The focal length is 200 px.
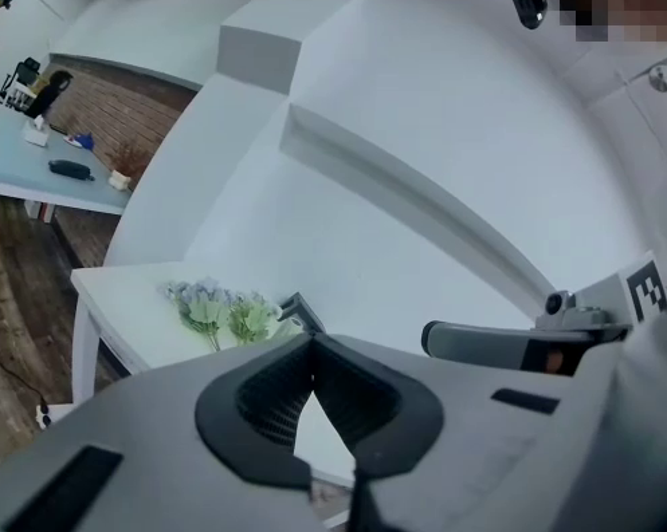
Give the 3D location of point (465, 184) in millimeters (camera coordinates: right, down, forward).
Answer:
(509, -295, 670)

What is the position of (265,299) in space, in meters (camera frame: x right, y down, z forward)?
(-0.185, 0.095, 0.535)

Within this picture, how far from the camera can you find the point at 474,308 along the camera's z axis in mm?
884

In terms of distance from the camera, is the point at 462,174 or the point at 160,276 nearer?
the point at 160,276

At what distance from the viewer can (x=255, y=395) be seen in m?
0.070

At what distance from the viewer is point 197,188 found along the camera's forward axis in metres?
0.591

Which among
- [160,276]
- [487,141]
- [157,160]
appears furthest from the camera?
[487,141]

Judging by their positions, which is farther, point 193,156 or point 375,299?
point 375,299

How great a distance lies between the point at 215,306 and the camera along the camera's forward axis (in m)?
0.407

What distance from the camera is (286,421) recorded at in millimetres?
90

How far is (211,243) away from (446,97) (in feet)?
3.851

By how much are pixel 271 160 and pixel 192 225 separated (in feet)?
1.425

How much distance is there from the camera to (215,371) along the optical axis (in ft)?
0.230

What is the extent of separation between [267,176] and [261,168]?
51 mm

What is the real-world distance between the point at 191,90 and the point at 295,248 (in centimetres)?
108.4

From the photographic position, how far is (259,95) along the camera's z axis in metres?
0.572

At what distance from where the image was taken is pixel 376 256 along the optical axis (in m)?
0.837

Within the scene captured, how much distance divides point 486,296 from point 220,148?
132.2 cm

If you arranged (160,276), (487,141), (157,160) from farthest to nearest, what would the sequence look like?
(487,141), (157,160), (160,276)

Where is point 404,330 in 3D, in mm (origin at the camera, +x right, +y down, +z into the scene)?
(311, 285, 871)

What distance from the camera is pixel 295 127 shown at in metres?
0.765

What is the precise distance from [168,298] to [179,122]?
733 mm

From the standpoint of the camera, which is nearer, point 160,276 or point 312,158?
point 160,276
